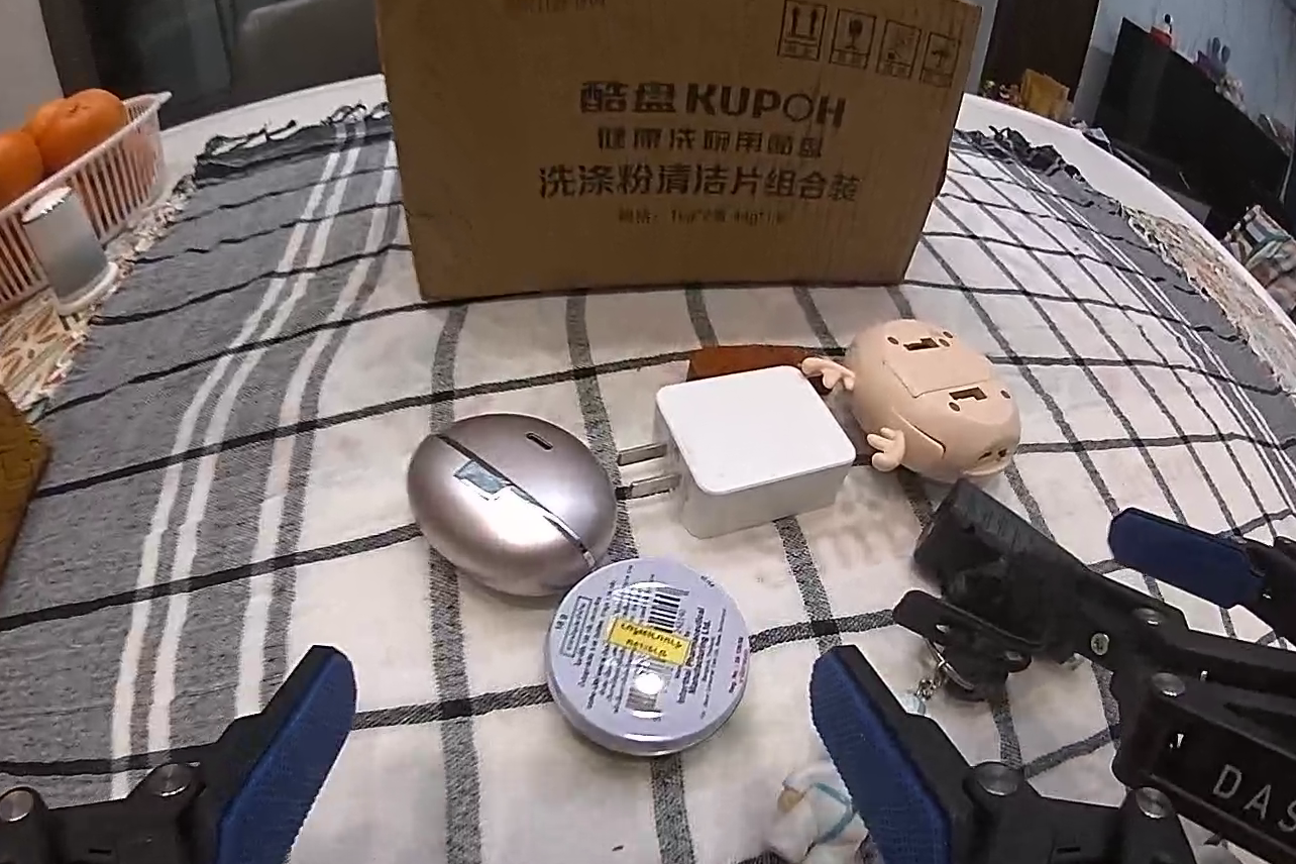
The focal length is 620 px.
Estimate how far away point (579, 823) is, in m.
0.13
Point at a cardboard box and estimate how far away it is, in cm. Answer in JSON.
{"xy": [615, 109], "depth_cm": 18.8}
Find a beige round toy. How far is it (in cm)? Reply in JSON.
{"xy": [934, 410], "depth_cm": 16.8}
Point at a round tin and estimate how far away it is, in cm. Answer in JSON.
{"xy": [648, 651], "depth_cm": 14.1}
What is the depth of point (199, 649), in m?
0.16
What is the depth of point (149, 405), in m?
0.22
